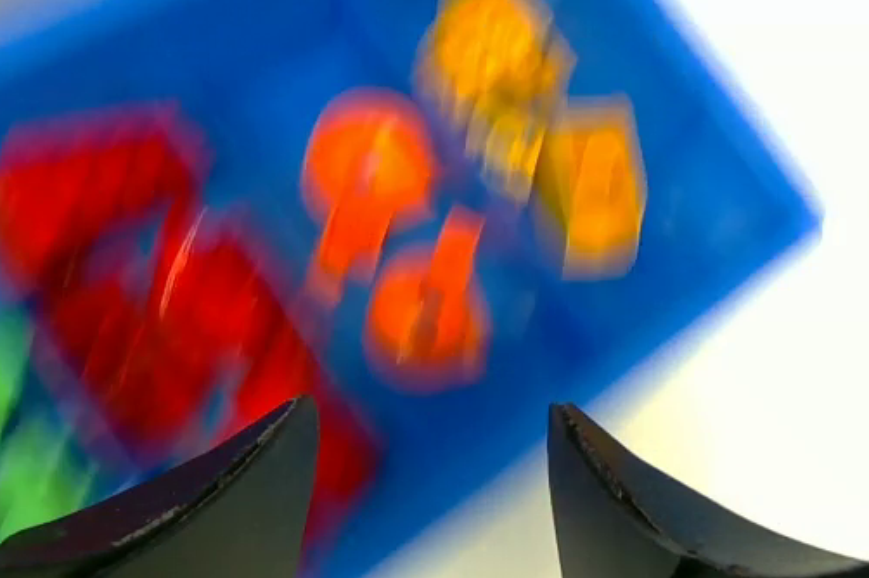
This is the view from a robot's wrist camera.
> Determine the axial distance between the fingertips and the blue tray at <248, 26>. Roughly is fine. Reply in plain English.
I'd say 18 centimeters.
> Distance between end-effector fingertips and the small orange lego at <426, 312>? Roughly is fine. Reply in plain English.
I'd put it at 13 centimeters.
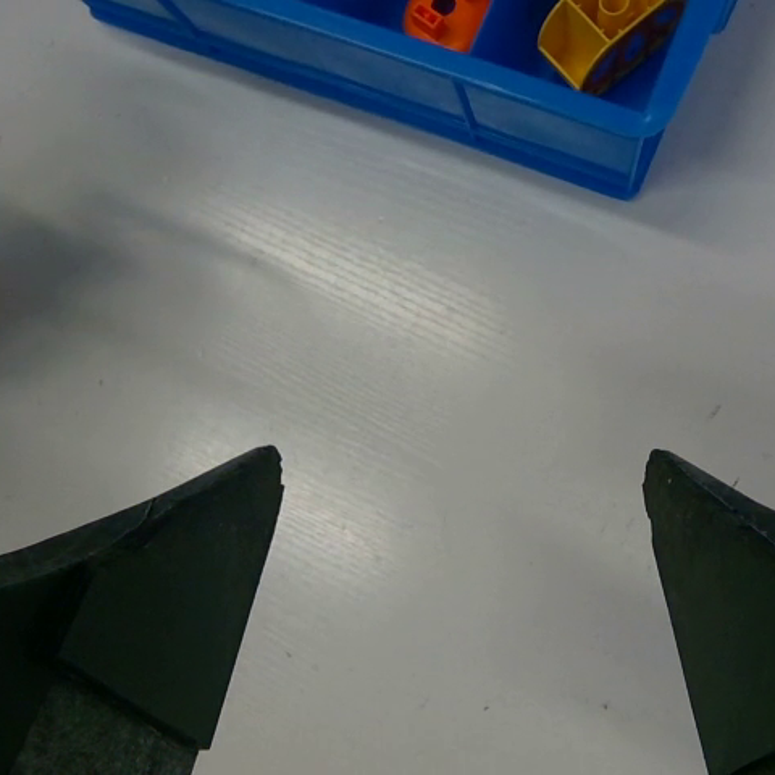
> Determine the axial distance between the fingertips and the orange lego at <454, 31>. Roughly is fine. Reply in plain English.
I'd say 26 centimeters.
> Distance between end-effector fingertips and the blue tray at <496, 97>? Roughly is fine. Reply in plain English.
I'd put it at 18 centimeters.
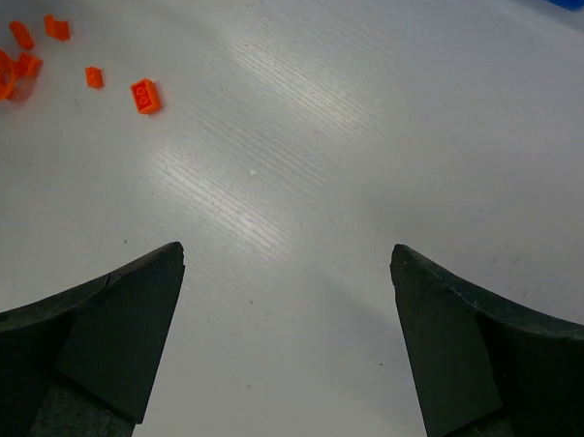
> Determine the axial distance between the fingertips and the small orange lego at <57, 28>. Roughly is fine. Reply in plain English.
I'd say 24 centimeters.
